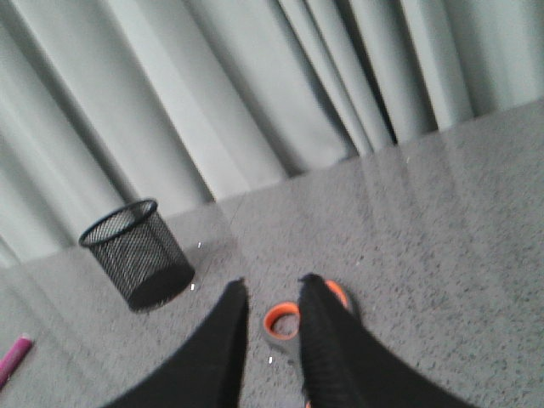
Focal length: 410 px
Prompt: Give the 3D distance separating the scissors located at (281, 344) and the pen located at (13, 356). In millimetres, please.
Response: 337 millimetres

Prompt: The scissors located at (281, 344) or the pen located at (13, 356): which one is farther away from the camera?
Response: the pen

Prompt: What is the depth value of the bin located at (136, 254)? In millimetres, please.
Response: 442 millimetres

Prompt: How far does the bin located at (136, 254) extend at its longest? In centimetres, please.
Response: 12.4 centimetres

